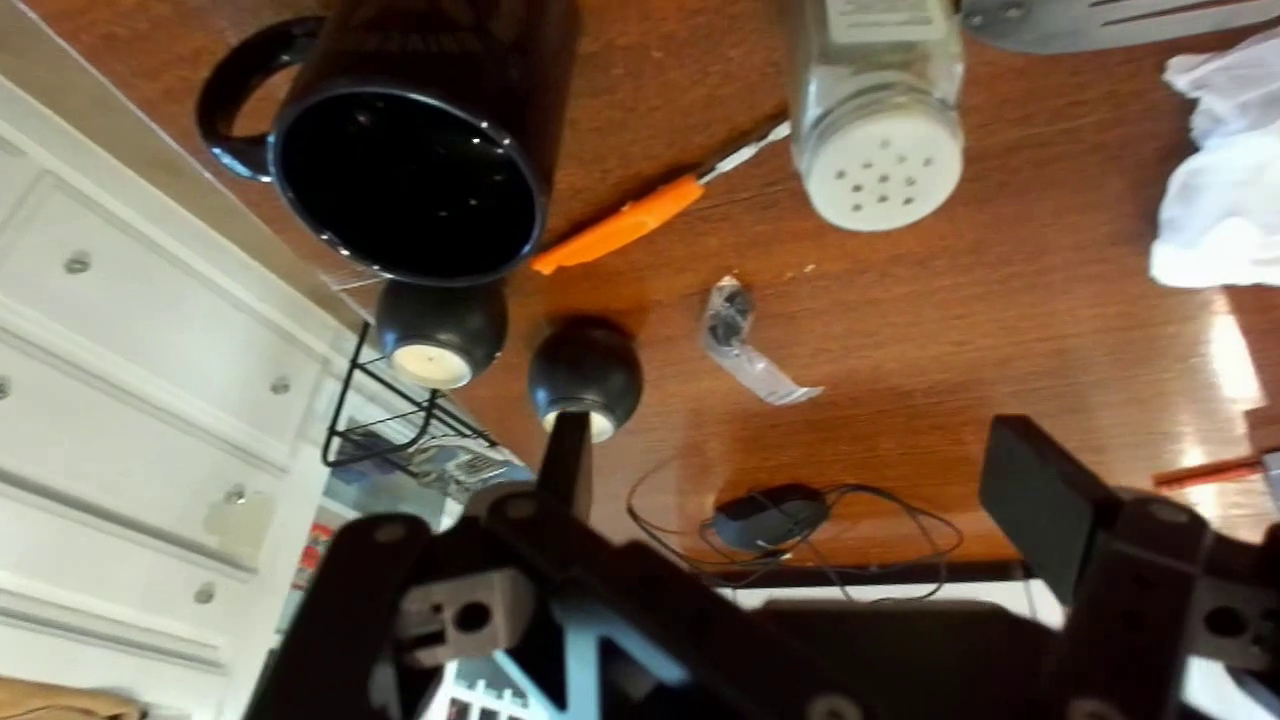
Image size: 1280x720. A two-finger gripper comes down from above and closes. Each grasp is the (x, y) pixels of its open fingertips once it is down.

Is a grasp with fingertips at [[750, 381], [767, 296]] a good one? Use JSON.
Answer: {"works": true}

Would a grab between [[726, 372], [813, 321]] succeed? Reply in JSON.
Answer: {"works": true}

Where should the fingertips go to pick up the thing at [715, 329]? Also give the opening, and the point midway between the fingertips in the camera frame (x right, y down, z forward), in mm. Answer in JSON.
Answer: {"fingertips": [[691, 358], [806, 313]], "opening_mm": 75, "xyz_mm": [56, -14, 407]}

